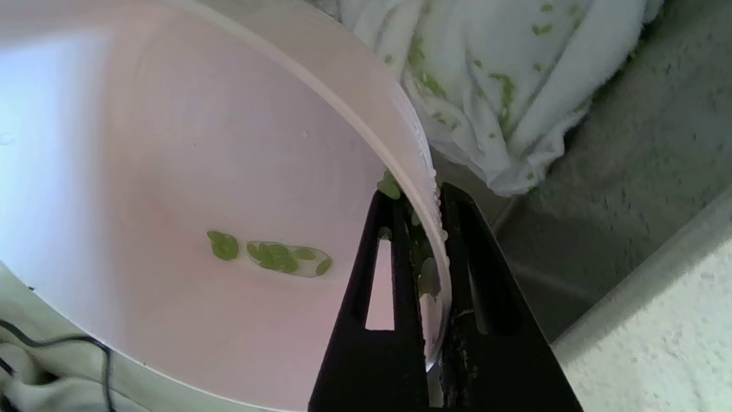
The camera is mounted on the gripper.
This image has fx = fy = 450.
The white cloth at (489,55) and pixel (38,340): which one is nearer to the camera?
white cloth at (489,55)
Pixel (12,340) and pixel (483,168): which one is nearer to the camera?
pixel (483,168)
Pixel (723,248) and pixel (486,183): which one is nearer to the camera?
pixel (723,248)
